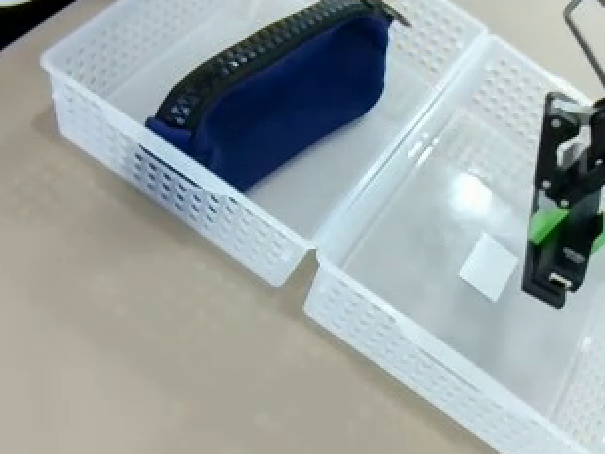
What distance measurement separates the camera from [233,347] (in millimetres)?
446

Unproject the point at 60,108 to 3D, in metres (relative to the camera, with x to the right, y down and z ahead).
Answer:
(-0.161, -0.082, 0.466)

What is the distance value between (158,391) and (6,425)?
9.3cm

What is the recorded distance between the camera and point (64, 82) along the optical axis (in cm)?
43.4

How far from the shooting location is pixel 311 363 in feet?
1.491

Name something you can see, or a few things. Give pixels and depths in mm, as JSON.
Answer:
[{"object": "stapler", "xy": [562, 235], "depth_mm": 455}, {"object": "navy zippered pouch", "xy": [281, 92], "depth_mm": 488}]

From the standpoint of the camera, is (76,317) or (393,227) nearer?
(76,317)

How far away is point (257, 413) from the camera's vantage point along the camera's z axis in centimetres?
42.7

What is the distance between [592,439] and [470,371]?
0.099 m

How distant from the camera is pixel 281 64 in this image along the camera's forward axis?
0.473m

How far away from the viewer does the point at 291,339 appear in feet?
1.508

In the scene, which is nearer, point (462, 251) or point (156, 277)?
point (156, 277)

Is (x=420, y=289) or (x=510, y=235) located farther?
(x=510, y=235)

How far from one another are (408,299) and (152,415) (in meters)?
0.196

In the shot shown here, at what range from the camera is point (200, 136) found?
0.439 metres

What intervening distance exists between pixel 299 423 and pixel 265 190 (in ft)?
0.560

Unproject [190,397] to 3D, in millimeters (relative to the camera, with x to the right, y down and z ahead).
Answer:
(-68, 101, 421)

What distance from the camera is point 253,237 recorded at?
0.443 meters
